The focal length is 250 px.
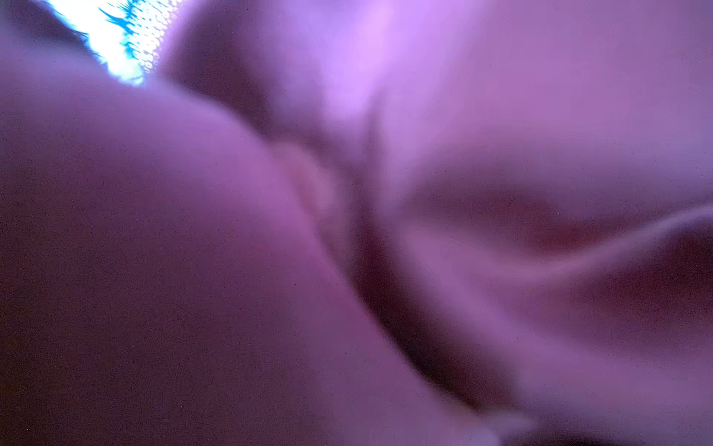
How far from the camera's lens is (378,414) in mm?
61

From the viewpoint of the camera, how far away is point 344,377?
0.200 ft

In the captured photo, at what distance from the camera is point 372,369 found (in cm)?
6.5
